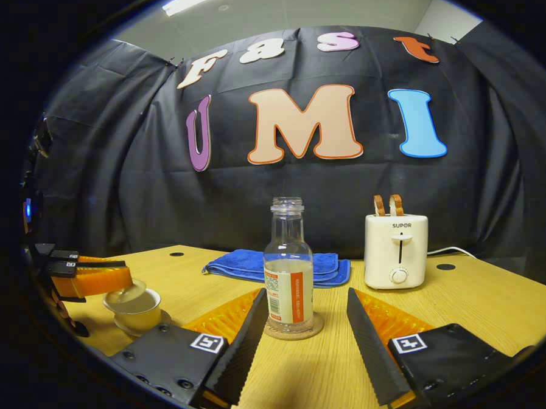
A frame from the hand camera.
Operator: I need to know: is pixel <237, 87> nearer the camera than the bottle located at <288, 269> is? Return a boolean.
Robot: false
Operator: I need to know: is pixel <444, 332> nearer the camera than pixel <321, 208> is? Return a boolean.
Robot: true
Operator: I need to know: is pixel <294, 76> nearer the camera than pixel <297, 244> is? Return a boolean.
Robot: false
Operator: I need to know: is pixel <273, 101> nearer the camera than pixel <367, 254> is? Return a boolean.
Robot: false
Operator: How far from the bottle located at <288, 269> is pixel <367, 254>? [cm]
Robot: 23 centimeters
